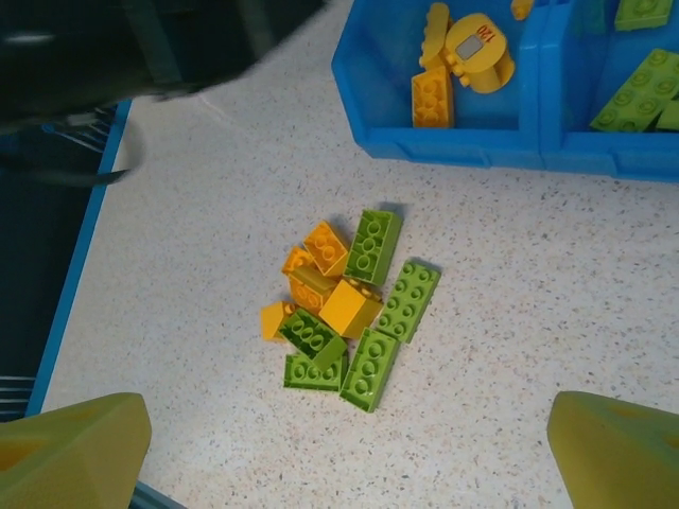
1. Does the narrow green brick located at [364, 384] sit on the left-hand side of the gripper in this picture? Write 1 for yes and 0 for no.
0
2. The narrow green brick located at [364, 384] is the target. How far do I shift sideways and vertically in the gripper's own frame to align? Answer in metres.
right by 0.017 / down by 0.175
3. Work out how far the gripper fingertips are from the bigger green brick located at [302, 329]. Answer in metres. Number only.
0.286
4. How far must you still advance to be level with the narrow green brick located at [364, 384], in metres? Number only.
0.196
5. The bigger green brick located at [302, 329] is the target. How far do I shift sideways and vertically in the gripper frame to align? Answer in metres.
left by 0.037 / down by 0.151
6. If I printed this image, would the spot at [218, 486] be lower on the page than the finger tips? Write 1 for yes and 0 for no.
1
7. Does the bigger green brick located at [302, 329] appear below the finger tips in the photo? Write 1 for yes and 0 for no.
0
